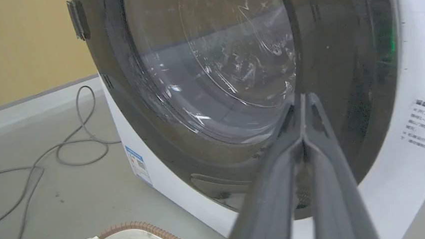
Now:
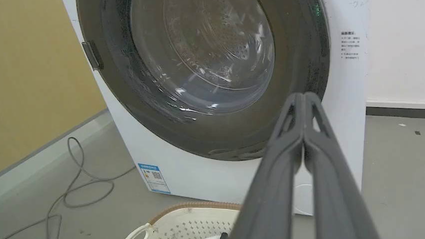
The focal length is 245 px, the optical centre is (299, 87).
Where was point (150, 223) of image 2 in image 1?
[100, 238]
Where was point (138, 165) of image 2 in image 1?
[125, 147]
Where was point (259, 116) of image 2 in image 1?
[255, 164]
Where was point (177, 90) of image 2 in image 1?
[171, 88]
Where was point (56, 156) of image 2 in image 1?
[70, 99]
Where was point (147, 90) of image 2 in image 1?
[134, 78]
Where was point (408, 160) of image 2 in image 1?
out of view
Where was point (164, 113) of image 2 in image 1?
[147, 112]
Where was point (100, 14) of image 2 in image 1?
out of view
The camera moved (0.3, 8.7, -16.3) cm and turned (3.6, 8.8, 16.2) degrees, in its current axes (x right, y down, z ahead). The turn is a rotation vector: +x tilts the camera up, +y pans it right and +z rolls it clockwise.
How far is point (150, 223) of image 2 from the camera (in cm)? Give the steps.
Same point in image 1: (100, 238)
Lens distortion: too large to triangulate
Estimated depth: about 48.2 cm
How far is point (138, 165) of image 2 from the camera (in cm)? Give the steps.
Same point in image 1: (125, 147)
Lens distortion: small
With the camera's turn undone = (125, 147) rotated by (-3.6, -8.8, -16.2) degrees = (87, 232)
Disparity in y = 232 - 165 = 67 px
Pixels from centre = 232 - 87 = 145 px
Depth = (focal length * move down - pixels from centre * move ahead) / disparity = (245 * 8.7 - 145 * (-16.3)) / 67 = (2131.5 - (-2363.5)) / 67 = 4495 / 67 = 67.1 cm
